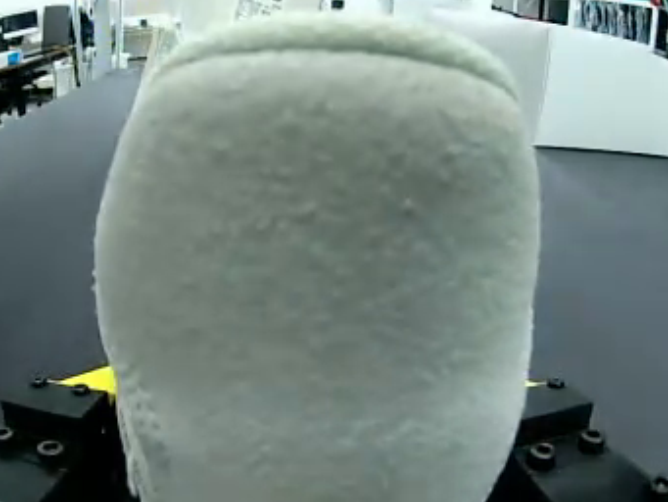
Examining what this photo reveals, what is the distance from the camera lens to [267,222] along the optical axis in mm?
46

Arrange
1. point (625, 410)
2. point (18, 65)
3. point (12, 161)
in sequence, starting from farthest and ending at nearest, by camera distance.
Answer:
point (18, 65) → point (12, 161) → point (625, 410)

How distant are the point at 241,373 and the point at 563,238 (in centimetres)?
26.8

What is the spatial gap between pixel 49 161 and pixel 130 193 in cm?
36.6

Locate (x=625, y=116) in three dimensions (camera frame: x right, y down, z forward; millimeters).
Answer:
(381, -159, 412)

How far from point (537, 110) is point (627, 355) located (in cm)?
33.2

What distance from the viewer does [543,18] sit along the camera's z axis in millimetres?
3775

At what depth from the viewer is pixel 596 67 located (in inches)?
14.55

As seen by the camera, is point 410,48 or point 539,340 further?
point 539,340

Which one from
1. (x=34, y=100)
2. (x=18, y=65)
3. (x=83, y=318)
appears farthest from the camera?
(x=34, y=100)

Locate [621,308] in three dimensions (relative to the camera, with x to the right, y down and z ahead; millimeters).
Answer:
(163, 37, 190)

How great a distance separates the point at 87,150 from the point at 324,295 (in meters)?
0.40

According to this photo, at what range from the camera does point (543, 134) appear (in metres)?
0.41

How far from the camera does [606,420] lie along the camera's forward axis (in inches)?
5.16

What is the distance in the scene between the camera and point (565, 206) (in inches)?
11.68

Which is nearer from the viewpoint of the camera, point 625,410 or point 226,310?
point 226,310

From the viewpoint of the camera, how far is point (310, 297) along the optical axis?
0.05 meters

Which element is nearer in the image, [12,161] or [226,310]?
[226,310]

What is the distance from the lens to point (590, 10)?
2.75m

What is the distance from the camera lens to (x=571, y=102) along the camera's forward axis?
393 mm

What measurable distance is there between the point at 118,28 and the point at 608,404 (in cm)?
242.9

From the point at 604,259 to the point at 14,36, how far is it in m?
5.57

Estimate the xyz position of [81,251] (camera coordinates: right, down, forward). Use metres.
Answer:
(-0.144, 0.004, 0.204)
